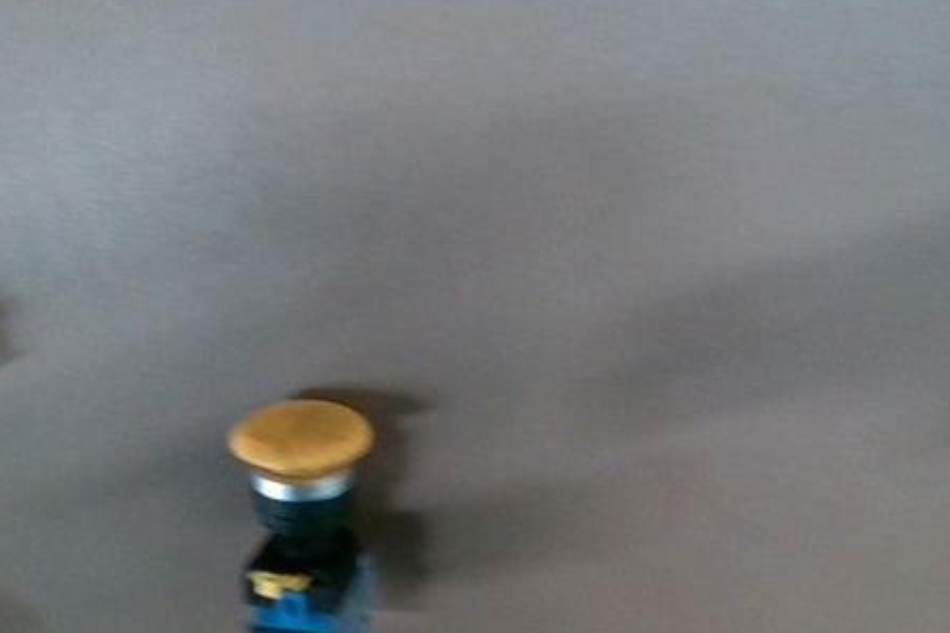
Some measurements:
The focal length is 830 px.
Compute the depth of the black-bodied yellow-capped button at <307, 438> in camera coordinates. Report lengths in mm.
I'd say 233 mm.

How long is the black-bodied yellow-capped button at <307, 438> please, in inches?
Probably 1.6 in.

